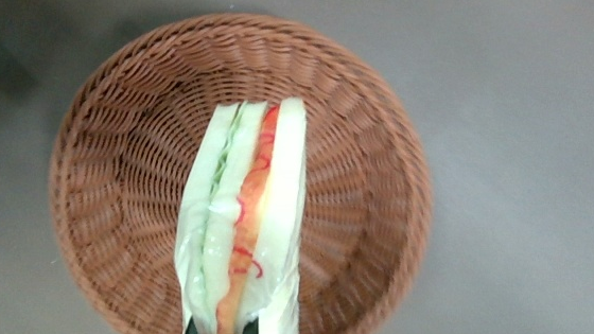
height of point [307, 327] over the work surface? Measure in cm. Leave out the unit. 3.5
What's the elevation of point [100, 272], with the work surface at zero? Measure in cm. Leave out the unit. 4.2
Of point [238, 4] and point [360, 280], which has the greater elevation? point [360, 280]
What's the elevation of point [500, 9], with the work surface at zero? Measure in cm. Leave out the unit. 0.0
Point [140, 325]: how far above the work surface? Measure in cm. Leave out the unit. 4.9
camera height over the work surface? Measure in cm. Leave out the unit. 34.8
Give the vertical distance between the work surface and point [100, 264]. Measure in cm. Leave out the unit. 3.9
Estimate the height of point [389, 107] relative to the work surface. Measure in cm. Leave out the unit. 5.4
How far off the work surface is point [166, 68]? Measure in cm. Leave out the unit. 3.0
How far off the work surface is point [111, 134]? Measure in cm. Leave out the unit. 2.6
